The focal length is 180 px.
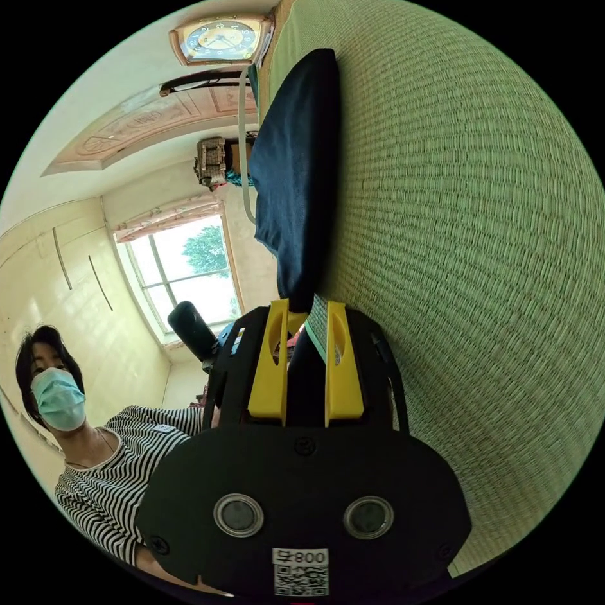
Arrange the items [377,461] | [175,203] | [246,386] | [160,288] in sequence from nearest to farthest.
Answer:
[377,461], [246,386], [175,203], [160,288]

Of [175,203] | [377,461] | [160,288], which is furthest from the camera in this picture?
[160,288]

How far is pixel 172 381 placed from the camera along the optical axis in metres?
3.200

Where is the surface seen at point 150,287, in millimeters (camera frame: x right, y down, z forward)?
(-3048, -322, 2874)

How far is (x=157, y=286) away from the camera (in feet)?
9.592

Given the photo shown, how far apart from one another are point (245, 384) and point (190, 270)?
3.607 m

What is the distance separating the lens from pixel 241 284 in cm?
325.0

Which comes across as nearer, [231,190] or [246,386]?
[246,386]

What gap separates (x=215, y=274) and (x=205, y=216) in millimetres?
1087

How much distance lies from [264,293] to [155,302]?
2.396 metres

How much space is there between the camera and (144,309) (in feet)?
9.273

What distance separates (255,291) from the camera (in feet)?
11.156

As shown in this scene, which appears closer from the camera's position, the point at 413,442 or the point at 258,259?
the point at 413,442

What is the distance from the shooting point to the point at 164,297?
10.118 feet

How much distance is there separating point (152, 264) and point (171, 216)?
3.577 feet

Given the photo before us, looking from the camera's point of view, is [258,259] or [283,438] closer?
[283,438]

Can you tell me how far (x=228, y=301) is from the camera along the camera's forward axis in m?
3.504

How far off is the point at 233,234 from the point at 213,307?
5.297 ft

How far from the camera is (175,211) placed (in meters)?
2.202

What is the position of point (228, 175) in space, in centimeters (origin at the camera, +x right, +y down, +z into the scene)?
(-87.5, -148.6, 172.0)

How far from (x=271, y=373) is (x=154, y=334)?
441.4 centimetres

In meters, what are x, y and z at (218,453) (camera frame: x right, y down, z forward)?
(-0.025, 0.045, 0.039)

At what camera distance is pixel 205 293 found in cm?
330.3
